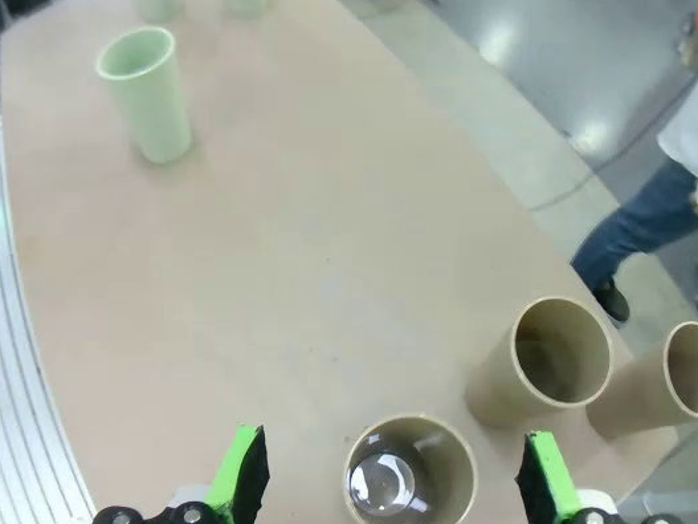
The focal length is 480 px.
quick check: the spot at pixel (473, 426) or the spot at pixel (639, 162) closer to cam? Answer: the spot at pixel (473, 426)
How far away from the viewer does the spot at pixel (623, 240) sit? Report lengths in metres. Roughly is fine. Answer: approx. 1.09 meters
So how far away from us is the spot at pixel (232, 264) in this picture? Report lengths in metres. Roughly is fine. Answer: approx. 0.51 meters
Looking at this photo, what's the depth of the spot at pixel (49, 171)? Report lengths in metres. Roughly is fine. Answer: approx. 0.56 meters
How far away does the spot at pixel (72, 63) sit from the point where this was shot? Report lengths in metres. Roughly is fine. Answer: approx. 0.66 meters
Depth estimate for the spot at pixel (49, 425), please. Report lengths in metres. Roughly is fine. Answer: approx. 0.54 meters
